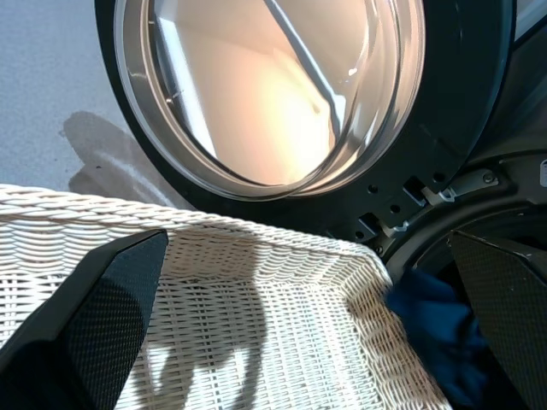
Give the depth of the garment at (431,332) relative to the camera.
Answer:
34 centimetres
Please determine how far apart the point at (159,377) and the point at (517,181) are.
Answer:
35 centimetres
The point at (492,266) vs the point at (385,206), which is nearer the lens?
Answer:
the point at (492,266)
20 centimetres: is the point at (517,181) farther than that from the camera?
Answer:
yes
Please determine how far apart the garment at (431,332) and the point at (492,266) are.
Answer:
30 centimetres
